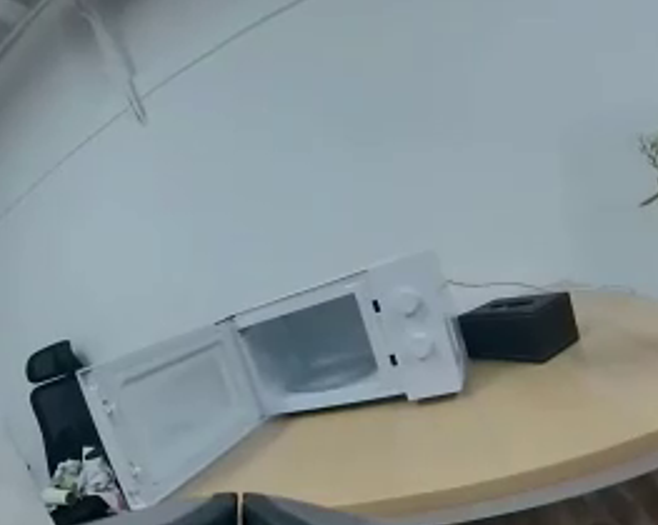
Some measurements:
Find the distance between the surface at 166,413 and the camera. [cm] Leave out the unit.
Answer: 58.4
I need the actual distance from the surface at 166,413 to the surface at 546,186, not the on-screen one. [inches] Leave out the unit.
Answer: 57.0
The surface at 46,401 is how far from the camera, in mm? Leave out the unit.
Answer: 1640
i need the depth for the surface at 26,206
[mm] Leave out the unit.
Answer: 1880
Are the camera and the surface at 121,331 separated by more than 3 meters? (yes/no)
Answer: No.
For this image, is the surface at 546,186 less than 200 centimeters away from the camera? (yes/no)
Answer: Yes.
